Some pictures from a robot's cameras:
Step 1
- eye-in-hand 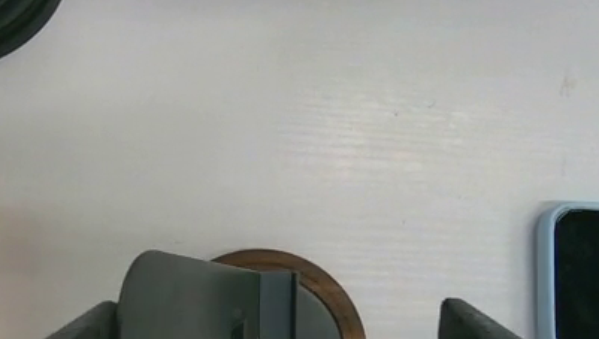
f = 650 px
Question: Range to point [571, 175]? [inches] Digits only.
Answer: 12.3

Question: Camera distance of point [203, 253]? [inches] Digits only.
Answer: 11.1

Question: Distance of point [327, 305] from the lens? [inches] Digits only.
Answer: 11.0

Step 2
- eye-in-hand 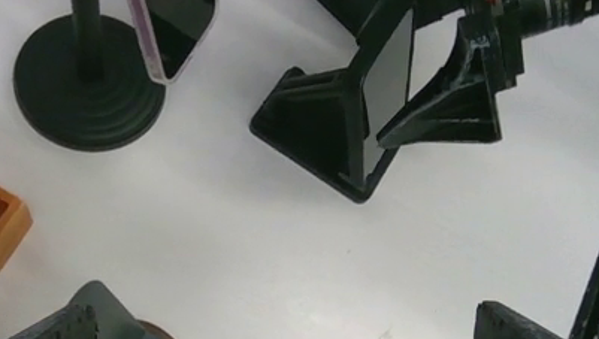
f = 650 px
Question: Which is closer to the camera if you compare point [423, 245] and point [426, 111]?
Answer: point [426, 111]

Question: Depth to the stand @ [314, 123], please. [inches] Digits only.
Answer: 20.9

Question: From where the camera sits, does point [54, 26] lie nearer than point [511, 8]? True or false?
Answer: False.

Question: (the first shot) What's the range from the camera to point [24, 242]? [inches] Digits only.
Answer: 10.8

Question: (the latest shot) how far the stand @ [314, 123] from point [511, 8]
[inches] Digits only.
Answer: 8.0

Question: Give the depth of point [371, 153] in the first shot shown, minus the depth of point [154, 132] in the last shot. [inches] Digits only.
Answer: -8.0

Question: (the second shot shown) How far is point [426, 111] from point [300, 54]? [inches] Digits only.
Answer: 7.2

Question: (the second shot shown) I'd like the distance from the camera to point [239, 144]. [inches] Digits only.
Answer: 20.4

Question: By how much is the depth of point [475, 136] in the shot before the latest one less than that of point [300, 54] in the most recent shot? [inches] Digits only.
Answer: 10.0

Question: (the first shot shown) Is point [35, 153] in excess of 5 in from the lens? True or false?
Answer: True.

